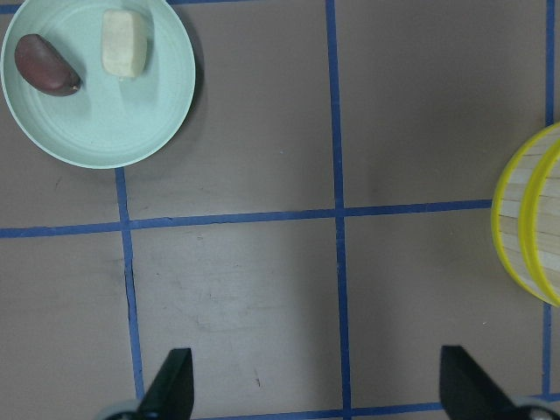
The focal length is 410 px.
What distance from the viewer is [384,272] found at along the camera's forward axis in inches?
18.88

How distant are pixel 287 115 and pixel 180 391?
0.367 m

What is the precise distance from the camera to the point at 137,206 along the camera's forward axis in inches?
18.23

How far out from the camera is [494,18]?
0.441 metres

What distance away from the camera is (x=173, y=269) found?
0.473m

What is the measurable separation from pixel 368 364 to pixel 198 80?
0.385 m

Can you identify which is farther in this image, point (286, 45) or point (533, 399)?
point (533, 399)

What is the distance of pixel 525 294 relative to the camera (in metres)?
0.486

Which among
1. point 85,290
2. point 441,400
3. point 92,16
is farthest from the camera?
point 85,290

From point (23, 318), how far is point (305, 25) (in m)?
0.465

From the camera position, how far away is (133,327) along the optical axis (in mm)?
481

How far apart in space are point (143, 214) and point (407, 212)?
302 mm

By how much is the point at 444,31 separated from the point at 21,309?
574mm

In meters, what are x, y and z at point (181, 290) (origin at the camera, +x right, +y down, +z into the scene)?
(-0.123, 0.094, 0.477)

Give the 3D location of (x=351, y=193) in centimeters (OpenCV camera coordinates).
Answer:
(7.3, -1.8, 46.7)

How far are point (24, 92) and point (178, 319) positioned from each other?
0.988 feet

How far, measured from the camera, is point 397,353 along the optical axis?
49.3cm

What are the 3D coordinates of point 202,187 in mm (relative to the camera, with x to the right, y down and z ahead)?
(-95, -24, 462)

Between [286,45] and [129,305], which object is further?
[129,305]

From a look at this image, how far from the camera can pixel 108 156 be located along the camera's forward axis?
44.8cm

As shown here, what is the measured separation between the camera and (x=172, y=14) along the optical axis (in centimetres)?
42.0

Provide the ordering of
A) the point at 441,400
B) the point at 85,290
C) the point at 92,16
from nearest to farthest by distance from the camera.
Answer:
the point at 441,400 → the point at 92,16 → the point at 85,290

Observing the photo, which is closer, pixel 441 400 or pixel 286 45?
pixel 441 400
